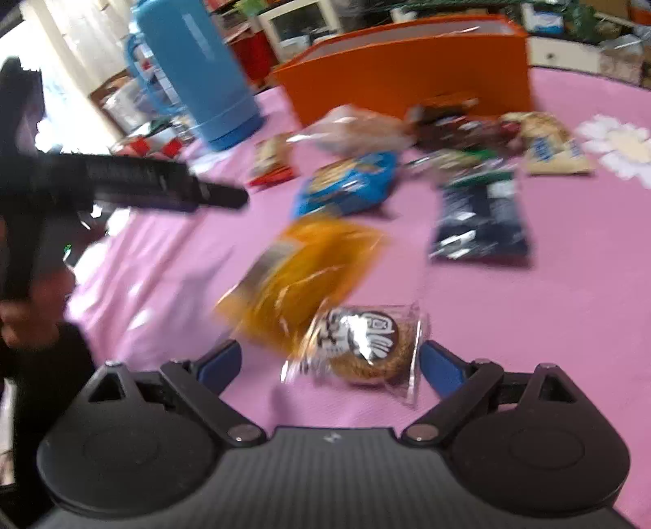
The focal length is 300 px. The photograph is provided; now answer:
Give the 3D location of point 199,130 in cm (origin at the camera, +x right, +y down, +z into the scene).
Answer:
(-23.5, -24.1, 44.5)

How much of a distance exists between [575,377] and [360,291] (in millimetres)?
144

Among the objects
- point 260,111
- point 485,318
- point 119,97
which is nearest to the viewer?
point 485,318

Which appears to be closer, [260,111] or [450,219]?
[450,219]

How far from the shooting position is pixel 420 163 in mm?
236

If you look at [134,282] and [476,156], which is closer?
[476,156]

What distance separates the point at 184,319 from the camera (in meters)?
0.242

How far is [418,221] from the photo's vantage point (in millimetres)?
218

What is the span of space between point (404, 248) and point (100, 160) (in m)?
0.188

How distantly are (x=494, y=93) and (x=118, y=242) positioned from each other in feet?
1.877

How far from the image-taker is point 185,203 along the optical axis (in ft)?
0.462

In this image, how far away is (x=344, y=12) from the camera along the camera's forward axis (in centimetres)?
122.1

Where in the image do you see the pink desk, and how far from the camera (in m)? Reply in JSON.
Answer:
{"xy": [529, 326], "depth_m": 0.143}

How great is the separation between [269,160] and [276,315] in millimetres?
216

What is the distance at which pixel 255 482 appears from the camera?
41mm

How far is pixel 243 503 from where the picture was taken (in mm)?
36

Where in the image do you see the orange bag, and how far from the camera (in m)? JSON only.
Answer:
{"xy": [301, 277], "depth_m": 0.179}

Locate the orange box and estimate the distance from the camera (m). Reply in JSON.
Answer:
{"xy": [407, 69], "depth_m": 0.249}

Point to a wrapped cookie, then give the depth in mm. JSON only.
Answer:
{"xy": [362, 346], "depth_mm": 129}

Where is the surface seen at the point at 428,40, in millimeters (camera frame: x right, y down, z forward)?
(86, -215, 213)

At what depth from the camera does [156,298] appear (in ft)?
0.909
